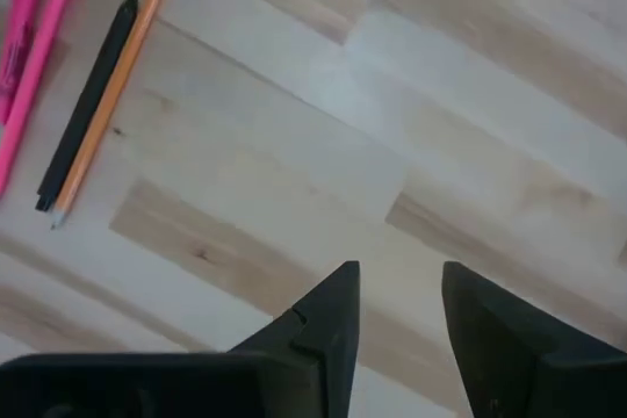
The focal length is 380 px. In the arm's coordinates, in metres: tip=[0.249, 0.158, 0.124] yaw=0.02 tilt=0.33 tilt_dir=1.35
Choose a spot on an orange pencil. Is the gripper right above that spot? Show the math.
Orange pencil: pixel (103, 114)
Spot straight below the gripper: (365, 230)
Error right in the image ≈ -0.165 m
Error up in the image ≈ 0.074 m
Image right, in the arm's axes = (cos(yaw), sin(yaw)) = (cos(0.02), sin(0.02)) = (1.000, 0.020)
Image up, in the arm's axes = (-sin(yaw), cos(yaw)) = (-0.020, 1.000)
Move = error right × image right + error up × image up = -0.165 × (1.000, 0.020) + 0.074 × (-0.020, 1.000) = (-0.166, 0.071) m
Target = tip + move = (0.249, 0.158) + (-0.166, 0.071) = (0.083, 0.229) m
Distance to move = √((-0.166)² + 0.071²) = 0.181 m
Lined up (within 0.02 m)? 0.181 ≥ 0.02, so no
